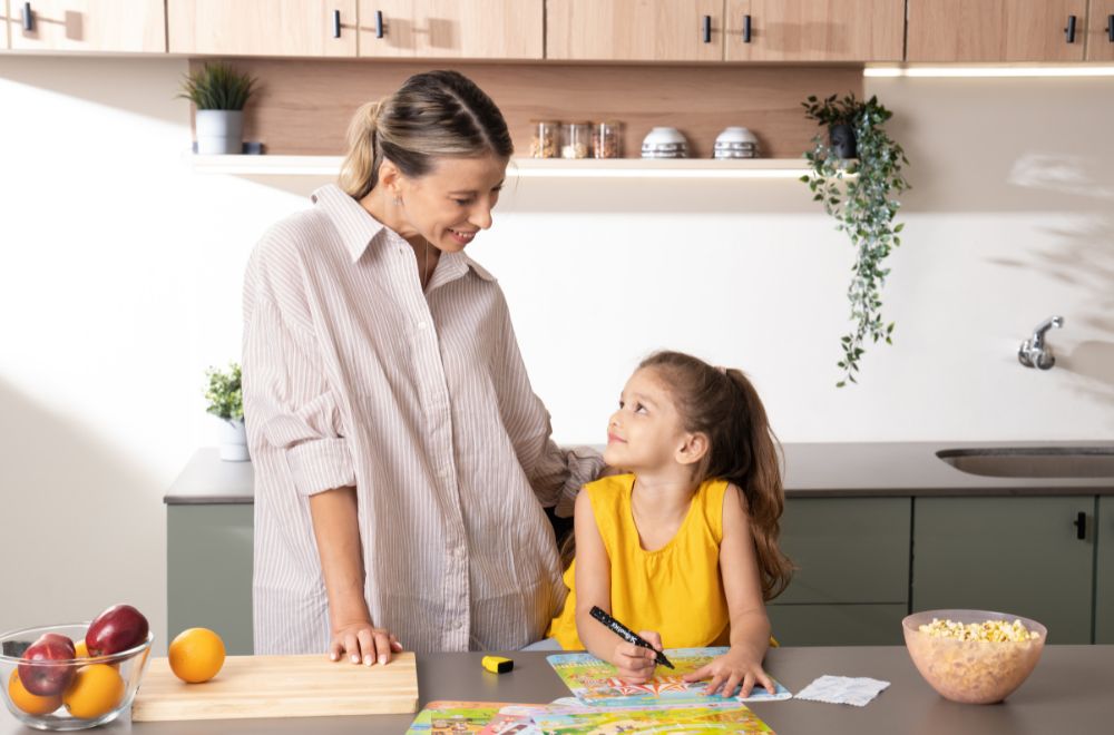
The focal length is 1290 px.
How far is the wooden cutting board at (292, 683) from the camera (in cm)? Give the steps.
Endpoints: (136, 692), (419, 685)
Real size ≈ 31.2 cm
Size in pixels = sqrt((419 - 136)^2 + (692 - 685)^2) = 283 px
Depth = focal length * real size / size in pixels = 1290 * 31.2 / 283 = 142.2 cm
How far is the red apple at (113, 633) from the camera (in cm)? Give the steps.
Endpoints: (87, 631), (149, 631)
Real size ≈ 6.5 cm
Size in pixels = 149 - 87 = 62 px
Depth = focal length * real size / size in pixels = 1290 * 6.5 / 62 = 135.2 cm
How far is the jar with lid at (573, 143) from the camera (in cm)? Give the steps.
Endpoints: (575, 122), (575, 159)
Real size ≈ 9.0 cm
Size in pixels = 159 - 122 = 37 px
Depth = focal length * real size / size in pixels = 1290 * 9.0 / 37 = 313.8 cm
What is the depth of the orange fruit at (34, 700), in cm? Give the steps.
Endpoints: (9, 677), (59, 707)
Real size ≈ 6.0 cm
Size in pixels = sqrt((59 - 9)^2 + (707 - 677)^2) = 58 px
Depth = focal length * real size / size in pixels = 1290 * 6.0 / 58 = 133.4 cm
